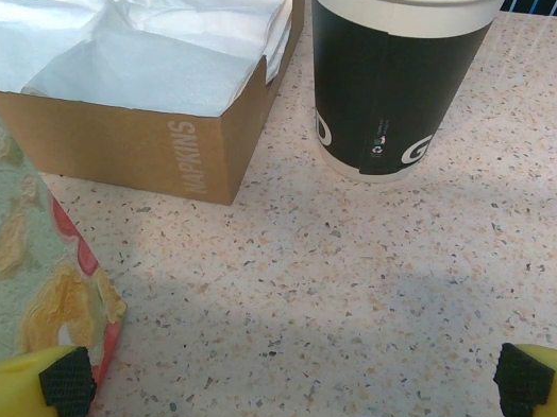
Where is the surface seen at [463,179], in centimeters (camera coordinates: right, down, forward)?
(10.6, -1.6, 23.6)

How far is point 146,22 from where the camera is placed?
0.26 metres

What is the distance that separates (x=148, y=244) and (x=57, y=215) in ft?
0.24

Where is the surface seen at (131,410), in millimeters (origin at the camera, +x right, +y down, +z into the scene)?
(-56, 77, 158)

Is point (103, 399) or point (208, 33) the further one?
point (208, 33)

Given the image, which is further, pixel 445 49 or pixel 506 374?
pixel 445 49

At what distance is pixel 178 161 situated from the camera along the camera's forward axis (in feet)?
0.67

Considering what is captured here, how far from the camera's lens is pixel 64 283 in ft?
0.45

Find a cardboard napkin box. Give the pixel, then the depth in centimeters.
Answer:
(135,133), 19.6 centimeters

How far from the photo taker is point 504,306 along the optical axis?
0.609 ft

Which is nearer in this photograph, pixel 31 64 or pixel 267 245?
pixel 267 245

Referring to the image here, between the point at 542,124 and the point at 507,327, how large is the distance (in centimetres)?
15.8

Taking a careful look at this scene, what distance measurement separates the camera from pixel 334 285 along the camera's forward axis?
19.2 cm

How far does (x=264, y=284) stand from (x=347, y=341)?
0.147 ft

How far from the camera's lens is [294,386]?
0.16 metres

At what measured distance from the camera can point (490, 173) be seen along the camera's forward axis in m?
0.24

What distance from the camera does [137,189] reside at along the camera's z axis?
230mm

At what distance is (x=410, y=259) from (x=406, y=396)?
2.57 inches
